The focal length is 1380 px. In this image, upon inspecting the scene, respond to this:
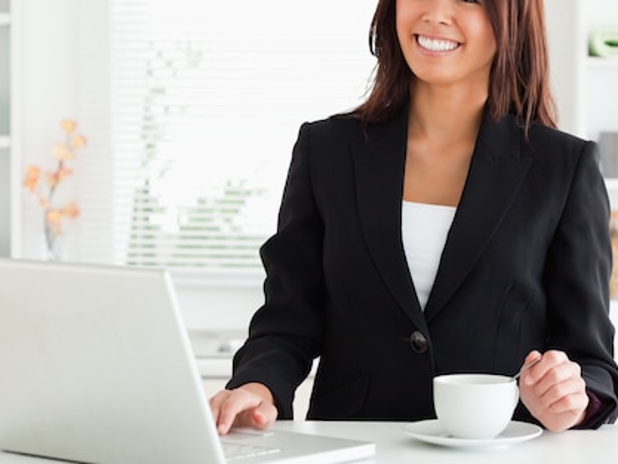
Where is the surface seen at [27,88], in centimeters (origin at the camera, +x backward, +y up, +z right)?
(-399, 42, -82)

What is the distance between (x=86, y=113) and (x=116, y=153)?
5.7 inches

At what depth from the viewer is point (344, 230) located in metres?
1.93

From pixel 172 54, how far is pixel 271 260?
2107mm

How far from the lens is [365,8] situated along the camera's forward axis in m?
3.98

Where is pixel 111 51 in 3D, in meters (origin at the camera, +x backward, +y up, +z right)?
(-3.98, 0.52, -0.57)

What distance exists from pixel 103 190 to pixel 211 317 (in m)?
0.49

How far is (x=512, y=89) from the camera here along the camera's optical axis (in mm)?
1984

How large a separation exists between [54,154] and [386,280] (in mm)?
2205

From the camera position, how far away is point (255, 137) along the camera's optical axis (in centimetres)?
401

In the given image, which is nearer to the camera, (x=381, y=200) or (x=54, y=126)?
(x=381, y=200)

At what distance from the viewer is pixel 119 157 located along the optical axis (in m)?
4.01

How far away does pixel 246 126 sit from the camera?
401cm

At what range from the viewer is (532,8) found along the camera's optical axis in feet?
6.42

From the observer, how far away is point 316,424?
1683mm

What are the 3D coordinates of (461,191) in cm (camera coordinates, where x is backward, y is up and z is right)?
(-195, 6, 22)

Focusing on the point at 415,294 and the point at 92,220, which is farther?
the point at 92,220

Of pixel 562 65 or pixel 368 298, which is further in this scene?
pixel 562 65

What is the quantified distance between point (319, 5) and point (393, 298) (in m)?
2.25

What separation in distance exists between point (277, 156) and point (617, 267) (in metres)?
1.02

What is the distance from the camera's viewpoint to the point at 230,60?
4.00 m

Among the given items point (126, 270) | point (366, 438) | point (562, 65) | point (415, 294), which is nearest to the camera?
point (126, 270)

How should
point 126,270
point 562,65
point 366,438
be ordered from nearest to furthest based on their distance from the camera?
point 126,270 → point 366,438 → point 562,65
